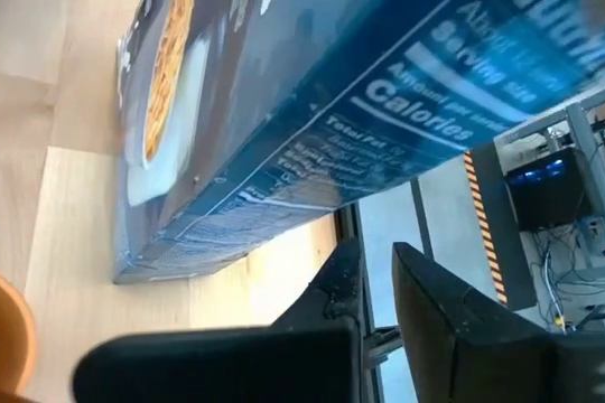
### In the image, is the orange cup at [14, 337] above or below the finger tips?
In the image, the orange cup at [14, 337] is below the finger tips.

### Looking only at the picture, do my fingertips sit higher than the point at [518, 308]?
Yes.

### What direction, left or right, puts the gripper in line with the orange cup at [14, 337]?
Looks like left.

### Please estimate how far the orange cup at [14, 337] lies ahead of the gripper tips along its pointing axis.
13 millimetres.

